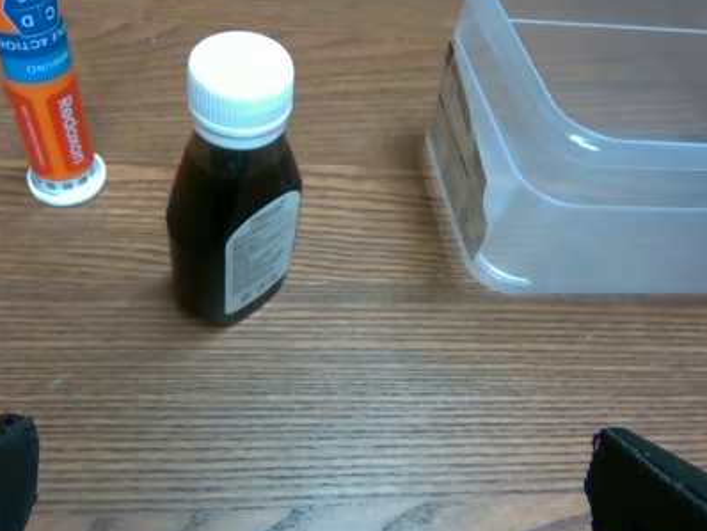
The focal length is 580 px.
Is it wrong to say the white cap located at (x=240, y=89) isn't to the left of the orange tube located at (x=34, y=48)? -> No
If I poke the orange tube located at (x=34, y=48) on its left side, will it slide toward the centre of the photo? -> Yes
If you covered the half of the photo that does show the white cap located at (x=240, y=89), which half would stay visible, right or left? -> Right
